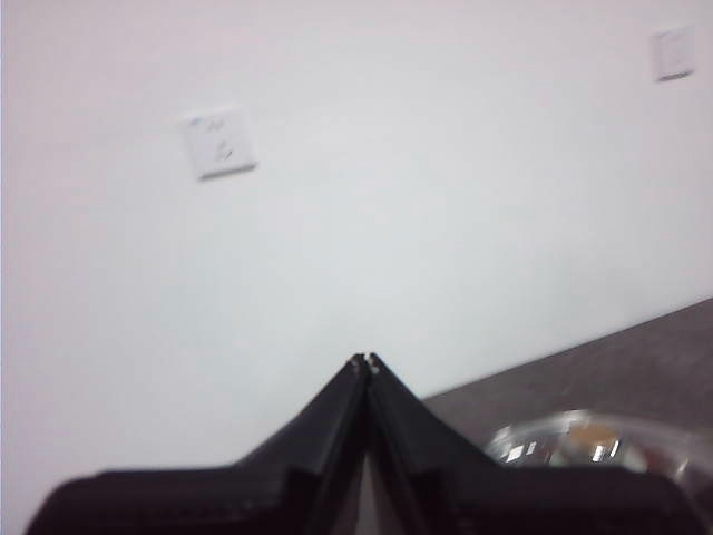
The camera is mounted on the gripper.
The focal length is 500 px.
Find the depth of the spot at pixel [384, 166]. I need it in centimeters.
around 83.6 centimeters
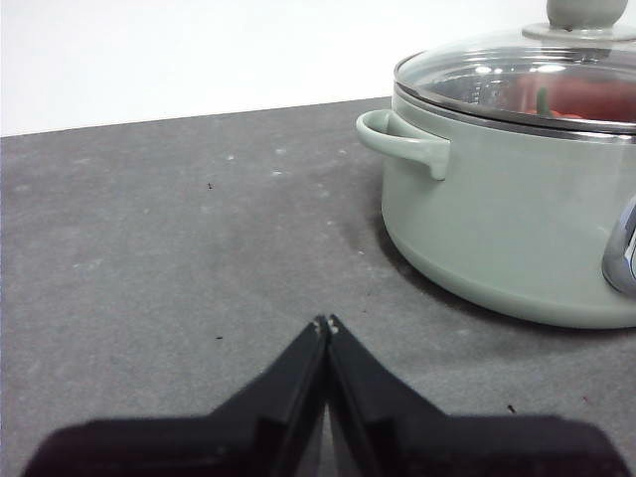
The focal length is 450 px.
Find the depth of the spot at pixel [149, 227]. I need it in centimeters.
around 42.5 centimeters
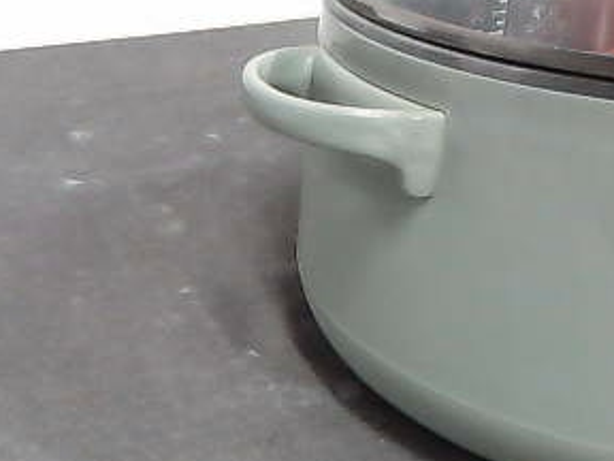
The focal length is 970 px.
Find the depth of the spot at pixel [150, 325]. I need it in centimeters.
around 39.2 centimeters
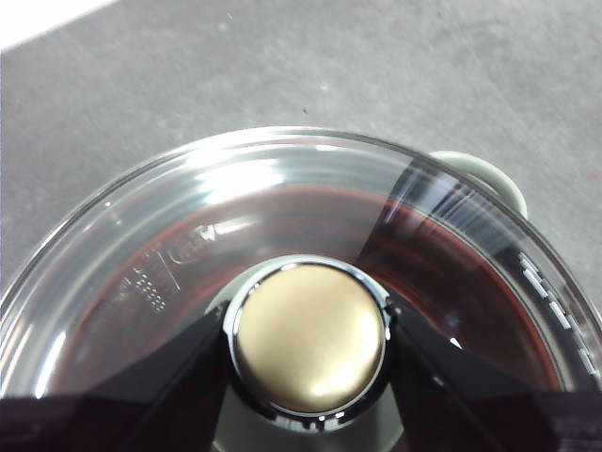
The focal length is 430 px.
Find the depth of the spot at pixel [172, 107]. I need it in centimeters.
around 43.0 centimeters
